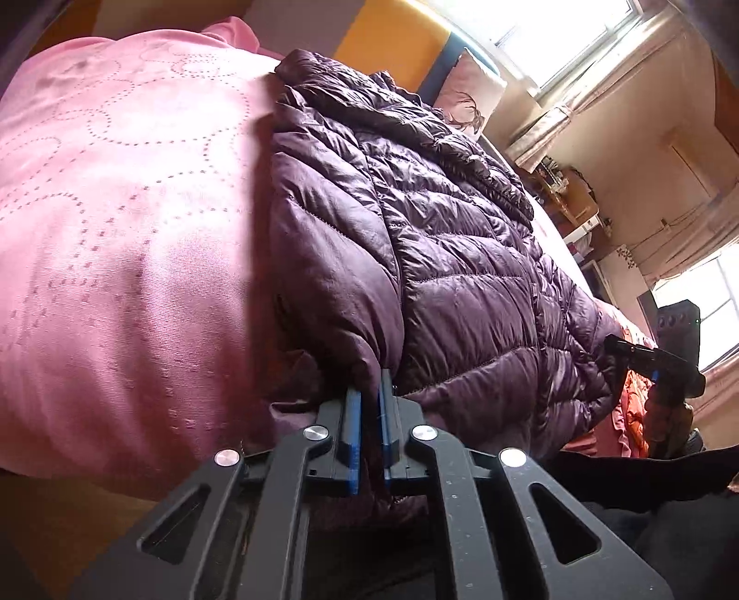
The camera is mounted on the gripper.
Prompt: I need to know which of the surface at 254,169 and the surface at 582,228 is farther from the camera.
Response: surface at 582,228

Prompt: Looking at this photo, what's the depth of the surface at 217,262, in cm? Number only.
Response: 11.8

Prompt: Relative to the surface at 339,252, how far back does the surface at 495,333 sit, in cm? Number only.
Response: 3.9

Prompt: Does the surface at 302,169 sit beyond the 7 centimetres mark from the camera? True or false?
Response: True

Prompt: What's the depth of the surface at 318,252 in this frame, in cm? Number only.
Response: 11.6

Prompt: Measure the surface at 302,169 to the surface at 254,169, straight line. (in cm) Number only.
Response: 4.4

